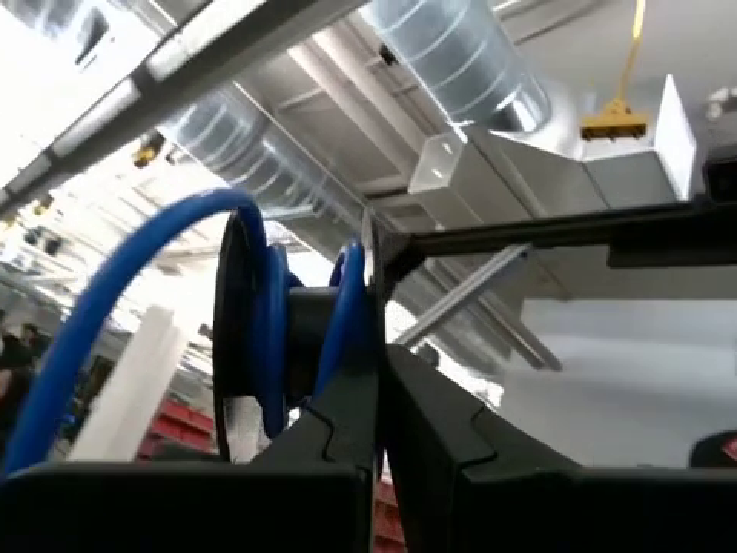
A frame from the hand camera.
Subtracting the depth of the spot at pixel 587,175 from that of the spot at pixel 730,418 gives 4.1 feet.
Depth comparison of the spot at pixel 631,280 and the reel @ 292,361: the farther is the spot at pixel 631,280.
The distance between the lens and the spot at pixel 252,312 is 0.4 feet.
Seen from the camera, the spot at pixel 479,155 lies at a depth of 6.1 feet.
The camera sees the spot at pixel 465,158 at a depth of 6.2 feet.
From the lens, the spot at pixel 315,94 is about 8.6 feet away.
